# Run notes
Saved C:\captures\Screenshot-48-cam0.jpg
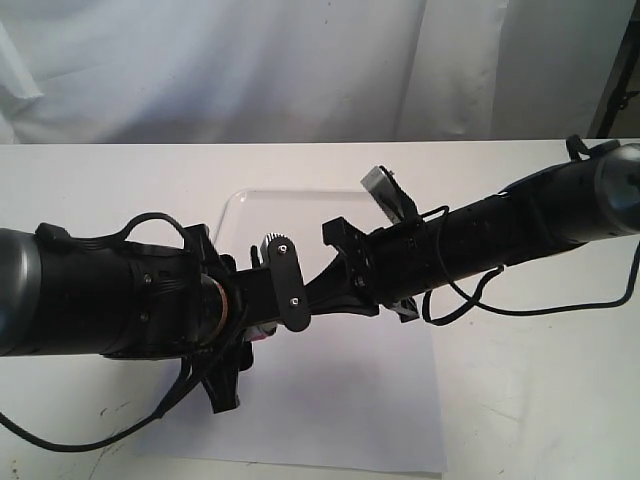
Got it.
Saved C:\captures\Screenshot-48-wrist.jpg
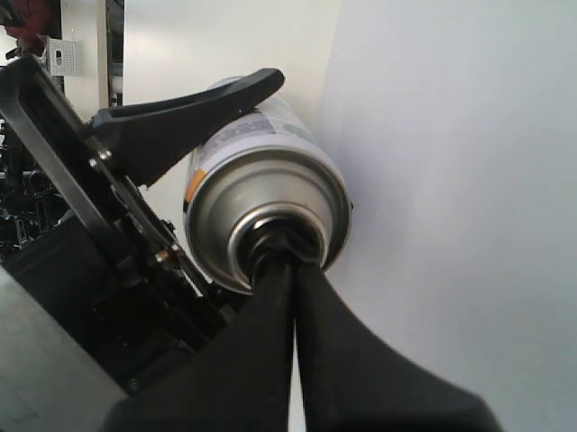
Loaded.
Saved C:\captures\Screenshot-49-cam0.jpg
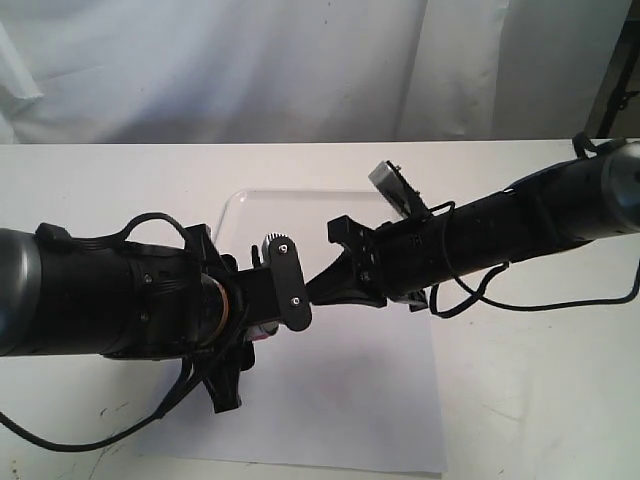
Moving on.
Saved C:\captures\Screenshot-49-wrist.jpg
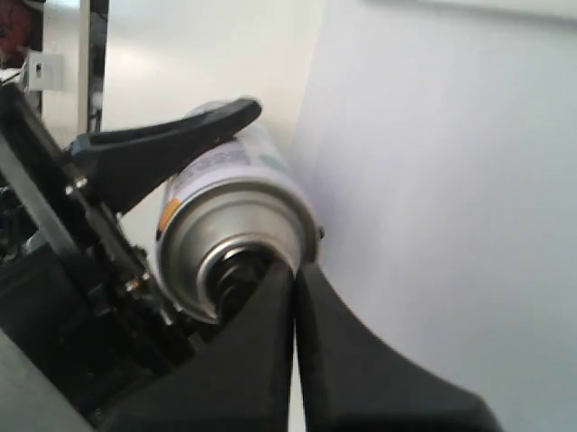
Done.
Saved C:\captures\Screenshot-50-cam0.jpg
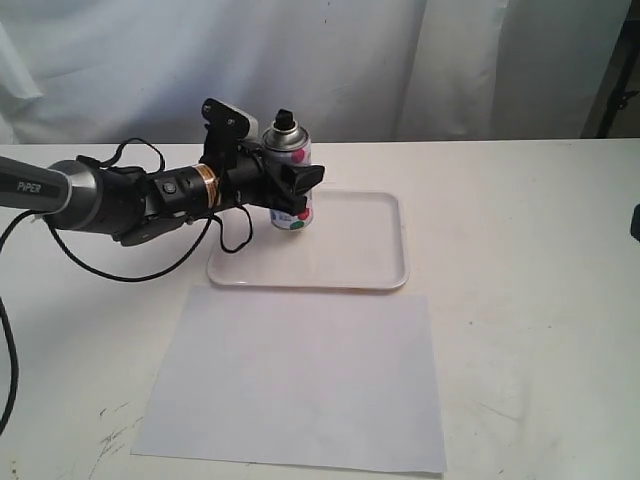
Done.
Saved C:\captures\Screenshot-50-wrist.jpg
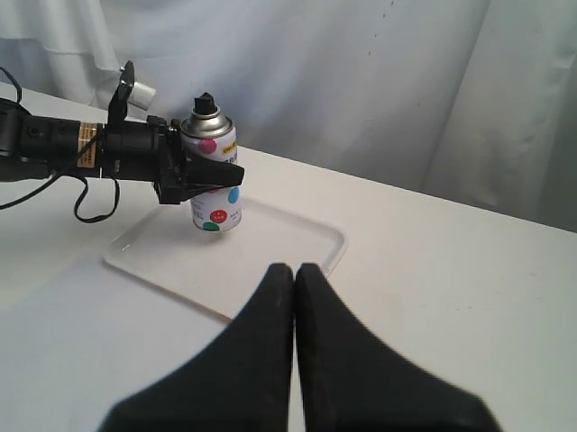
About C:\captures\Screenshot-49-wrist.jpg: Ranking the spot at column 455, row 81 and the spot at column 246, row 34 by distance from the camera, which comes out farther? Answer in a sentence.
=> Checking the spot at column 455, row 81 against the spot at column 246, row 34, the farther from the camera turns out to be the spot at column 246, row 34.
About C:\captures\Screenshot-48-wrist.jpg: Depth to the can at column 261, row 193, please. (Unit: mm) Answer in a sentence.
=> The depth at the can at column 261, row 193 is 154 millimetres.
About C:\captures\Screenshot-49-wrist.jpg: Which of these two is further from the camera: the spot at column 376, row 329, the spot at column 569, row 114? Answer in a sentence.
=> Out of the spot at column 376, row 329 and the spot at column 569, row 114, the one further from the camera is the spot at column 376, row 329.
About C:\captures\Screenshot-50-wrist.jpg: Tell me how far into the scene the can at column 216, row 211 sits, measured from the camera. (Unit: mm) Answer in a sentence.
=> Seen from the camera, the can at column 216, row 211 lies at a depth of 502 millimetres.
